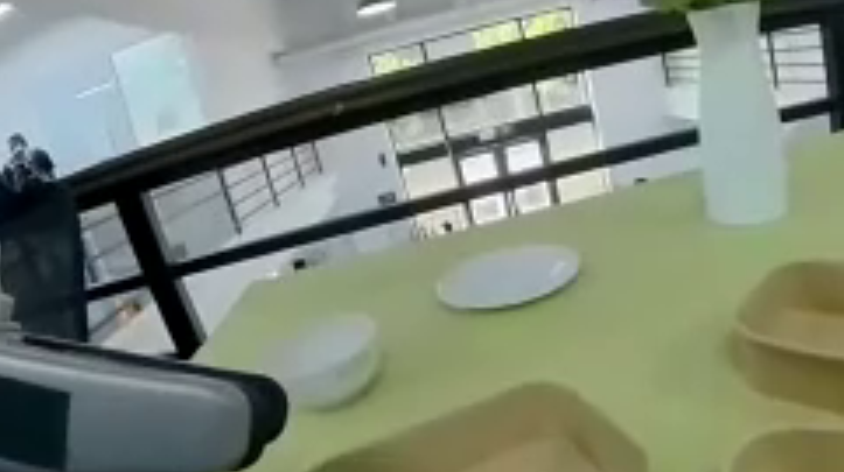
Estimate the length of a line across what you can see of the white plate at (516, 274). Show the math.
True size ≈ 15.3 cm
Edge pixels: (437, 288), (580, 267)
Size in pixels = sqrt((580 - 437)^2 + (288 - 267)^2) = 145 px
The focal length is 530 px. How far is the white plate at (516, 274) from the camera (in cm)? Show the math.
Distance from the camera = focal length * true size / size in pixels = 530 * 15.3 / 145 = 55.9 cm
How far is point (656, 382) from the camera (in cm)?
33.3
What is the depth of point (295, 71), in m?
5.911
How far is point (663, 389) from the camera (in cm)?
32.3
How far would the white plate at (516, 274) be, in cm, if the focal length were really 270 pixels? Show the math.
Distance from the camera = focal length * true size / size in pixels = 270 * 15.3 / 145 = 28.5 cm
